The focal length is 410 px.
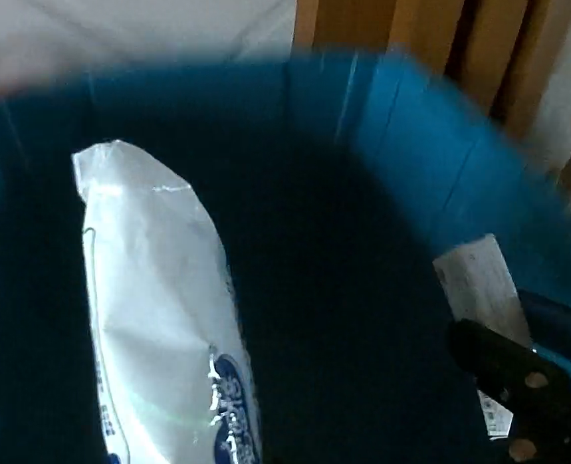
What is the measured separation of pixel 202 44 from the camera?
0.556 m

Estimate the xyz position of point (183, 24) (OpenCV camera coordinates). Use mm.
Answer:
(-128, -306, 525)

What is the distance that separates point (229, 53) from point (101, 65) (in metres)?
0.188

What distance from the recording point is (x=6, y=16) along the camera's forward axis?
0.401m

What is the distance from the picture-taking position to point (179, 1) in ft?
1.638

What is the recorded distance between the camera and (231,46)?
0.576 metres

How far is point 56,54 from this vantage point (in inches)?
18.65

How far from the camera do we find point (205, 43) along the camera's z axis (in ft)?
1.829

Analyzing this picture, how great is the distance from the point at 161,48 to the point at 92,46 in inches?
3.85

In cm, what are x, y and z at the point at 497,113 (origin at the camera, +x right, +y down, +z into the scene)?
(39.1, -23.1, 65.6)

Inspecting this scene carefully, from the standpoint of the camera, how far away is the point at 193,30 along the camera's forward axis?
21.14 inches

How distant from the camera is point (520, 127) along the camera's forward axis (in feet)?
2.237

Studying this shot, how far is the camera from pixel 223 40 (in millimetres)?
565

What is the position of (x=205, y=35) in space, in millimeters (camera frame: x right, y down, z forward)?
(-102, -295, 549)
